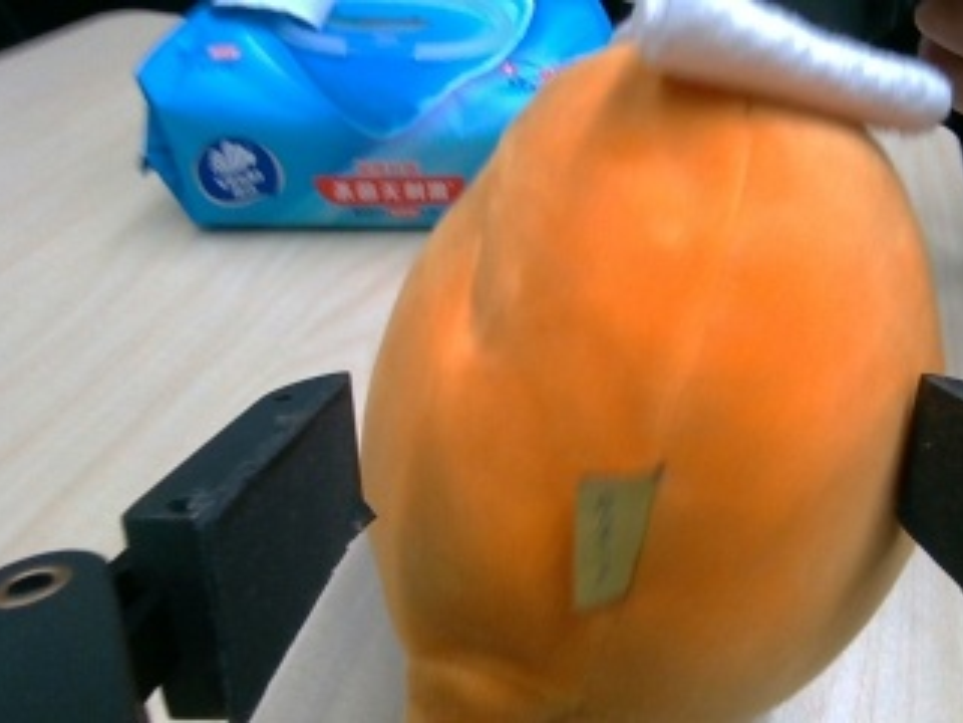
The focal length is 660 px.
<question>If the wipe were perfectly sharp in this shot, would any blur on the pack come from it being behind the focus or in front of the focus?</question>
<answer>behind the focus</answer>
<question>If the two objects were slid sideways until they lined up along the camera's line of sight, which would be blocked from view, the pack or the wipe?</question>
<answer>the pack</answer>
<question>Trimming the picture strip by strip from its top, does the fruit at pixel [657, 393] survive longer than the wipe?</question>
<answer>yes</answer>
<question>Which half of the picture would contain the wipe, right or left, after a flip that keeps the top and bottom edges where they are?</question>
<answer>left</answer>
